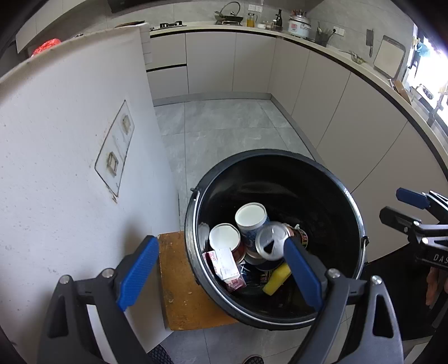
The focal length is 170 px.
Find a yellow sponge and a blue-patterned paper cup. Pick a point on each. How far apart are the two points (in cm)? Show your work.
Yellow sponge: at (280, 274), depth ≈ 25.6 cm
Blue-patterned paper cup: at (251, 216), depth ≈ 27.8 cm
Gap across the image ≈ 11.4 cm
Depth gap = 27.8 − 25.6 = 2.2 cm
Straight-line distance = √(gap across the image² + depth gap²) = √(11.4² + 2.2²) = 11.6 cm
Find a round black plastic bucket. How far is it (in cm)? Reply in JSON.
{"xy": [296, 190], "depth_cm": 28.4}
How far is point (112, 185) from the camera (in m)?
0.23
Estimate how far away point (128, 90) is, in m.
0.29
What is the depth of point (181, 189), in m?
1.02
